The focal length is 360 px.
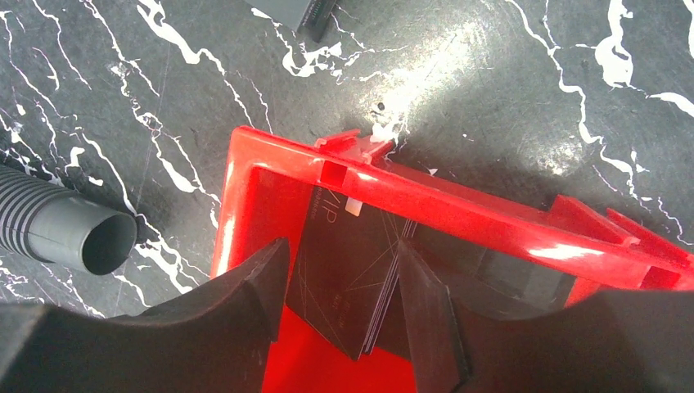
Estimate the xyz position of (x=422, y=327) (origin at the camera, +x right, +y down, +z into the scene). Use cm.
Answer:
(2.1, 3.6, 10.0)

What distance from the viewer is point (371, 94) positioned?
171mm

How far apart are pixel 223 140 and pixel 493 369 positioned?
0.179m

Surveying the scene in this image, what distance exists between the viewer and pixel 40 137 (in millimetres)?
231

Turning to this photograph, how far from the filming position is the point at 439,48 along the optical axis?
159 mm

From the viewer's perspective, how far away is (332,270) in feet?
0.553

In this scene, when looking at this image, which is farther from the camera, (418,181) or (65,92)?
(65,92)

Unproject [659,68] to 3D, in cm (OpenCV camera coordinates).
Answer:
(12.5, -5.3, 14.1)

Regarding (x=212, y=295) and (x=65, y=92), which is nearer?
(x=212, y=295)

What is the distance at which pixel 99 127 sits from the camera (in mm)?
217

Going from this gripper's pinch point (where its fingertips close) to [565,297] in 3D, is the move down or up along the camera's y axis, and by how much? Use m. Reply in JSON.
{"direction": "down", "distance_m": 0.028}

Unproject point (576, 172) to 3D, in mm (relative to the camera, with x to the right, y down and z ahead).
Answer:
(103, -12, 158)

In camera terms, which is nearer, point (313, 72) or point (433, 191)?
point (433, 191)

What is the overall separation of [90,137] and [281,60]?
0.138 meters

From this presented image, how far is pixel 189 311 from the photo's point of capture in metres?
0.072

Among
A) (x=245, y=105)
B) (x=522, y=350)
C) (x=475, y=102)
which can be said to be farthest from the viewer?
(x=245, y=105)

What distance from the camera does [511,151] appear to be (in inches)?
6.39

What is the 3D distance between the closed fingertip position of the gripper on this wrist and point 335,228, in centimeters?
1.7

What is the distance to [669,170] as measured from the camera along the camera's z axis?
14.9cm

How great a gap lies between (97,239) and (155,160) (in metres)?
0.057

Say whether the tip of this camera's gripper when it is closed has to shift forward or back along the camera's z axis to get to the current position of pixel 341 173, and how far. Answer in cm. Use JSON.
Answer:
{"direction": "back", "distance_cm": 4.2}

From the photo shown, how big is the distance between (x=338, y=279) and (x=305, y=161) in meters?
0.079

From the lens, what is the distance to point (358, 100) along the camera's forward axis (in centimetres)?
17.4

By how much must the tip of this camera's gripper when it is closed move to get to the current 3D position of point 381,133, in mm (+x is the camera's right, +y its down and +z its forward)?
(19, -52, 25)

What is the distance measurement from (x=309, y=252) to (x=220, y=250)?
2.08 inches

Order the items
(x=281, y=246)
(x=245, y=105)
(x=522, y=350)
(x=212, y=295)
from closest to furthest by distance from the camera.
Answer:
(x=522, y=350) → (x=212, y=295) → (x=281, y=246) → (x=245, y=105)
